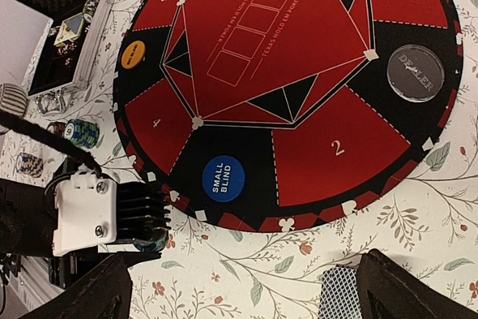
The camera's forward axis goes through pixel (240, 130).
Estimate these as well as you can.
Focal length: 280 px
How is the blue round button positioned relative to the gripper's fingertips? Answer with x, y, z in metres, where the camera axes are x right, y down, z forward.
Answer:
(-0.018, -0.008, 0.187)
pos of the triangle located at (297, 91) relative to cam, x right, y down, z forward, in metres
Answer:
(0.059, -0.040, 0.278)
